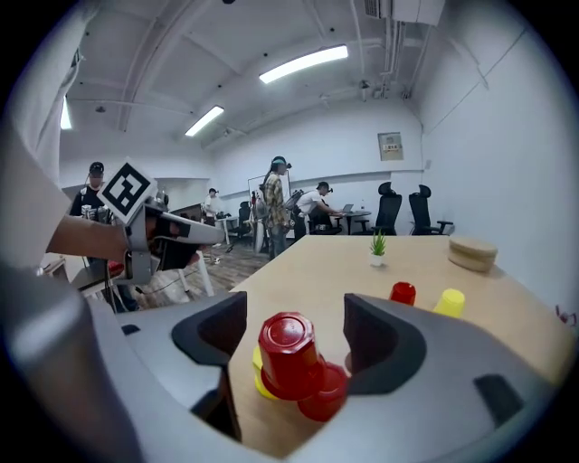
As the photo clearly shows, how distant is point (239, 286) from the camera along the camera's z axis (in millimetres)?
425

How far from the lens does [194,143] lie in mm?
3292

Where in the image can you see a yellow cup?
[259,377]

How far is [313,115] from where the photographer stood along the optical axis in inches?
96.78

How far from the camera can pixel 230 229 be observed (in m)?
3.907

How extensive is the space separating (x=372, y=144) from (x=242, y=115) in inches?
116.58

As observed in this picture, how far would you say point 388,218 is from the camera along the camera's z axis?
1.654 m

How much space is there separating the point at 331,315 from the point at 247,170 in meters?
3.958

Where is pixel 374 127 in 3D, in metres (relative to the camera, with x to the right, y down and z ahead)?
(1.536, -1.965, 2.051)

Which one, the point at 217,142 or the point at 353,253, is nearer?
the point at 353,253

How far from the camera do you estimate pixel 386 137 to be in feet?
6.584

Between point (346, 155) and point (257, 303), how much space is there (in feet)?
9.528

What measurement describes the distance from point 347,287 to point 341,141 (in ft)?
9.519

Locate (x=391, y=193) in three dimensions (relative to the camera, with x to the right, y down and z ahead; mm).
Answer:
(1311, -470, 1596)

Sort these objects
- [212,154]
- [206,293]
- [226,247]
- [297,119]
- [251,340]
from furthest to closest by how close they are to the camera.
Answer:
[212,154]
[226,247]
[297,119]
[206,293]
[251,340]

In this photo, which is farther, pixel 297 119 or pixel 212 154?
pixel 212 154

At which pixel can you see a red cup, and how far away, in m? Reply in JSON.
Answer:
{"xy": [289, 353], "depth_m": 0.076}

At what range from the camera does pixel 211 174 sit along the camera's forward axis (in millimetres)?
3999

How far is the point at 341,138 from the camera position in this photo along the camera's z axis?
2.378 meters
